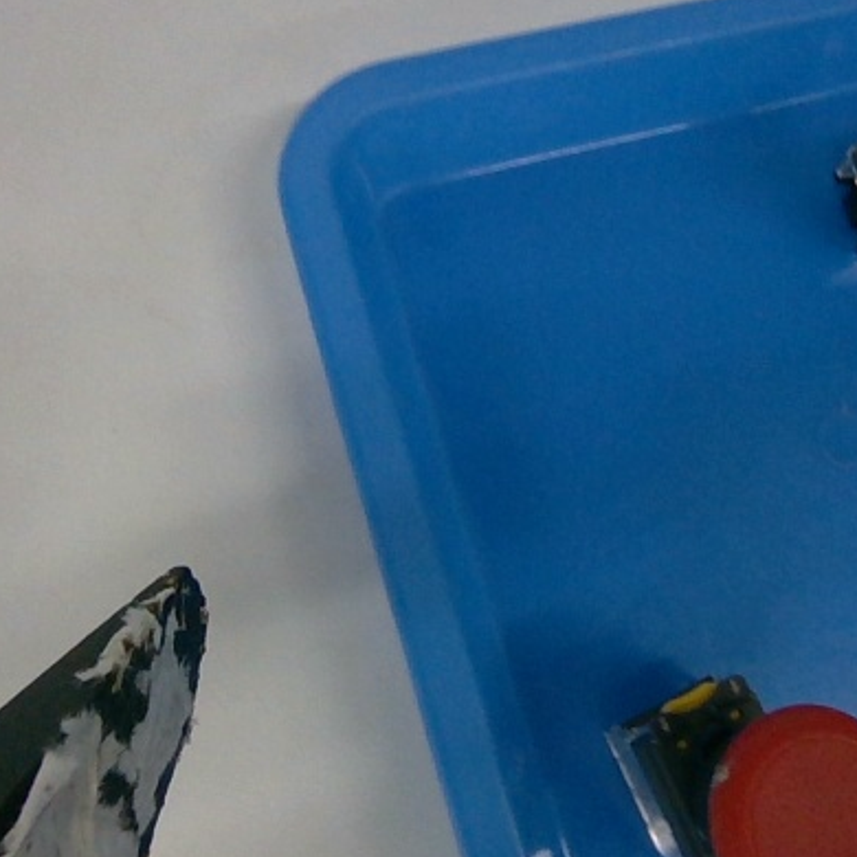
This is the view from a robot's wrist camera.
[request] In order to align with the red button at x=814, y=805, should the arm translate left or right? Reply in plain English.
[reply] For alignment with the red button at x=814, y=805, the direction of travel is right.
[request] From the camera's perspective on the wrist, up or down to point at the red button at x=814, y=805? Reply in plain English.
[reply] Pointing the TCP at the red button at x=814, y=805 means moving it in the image down.
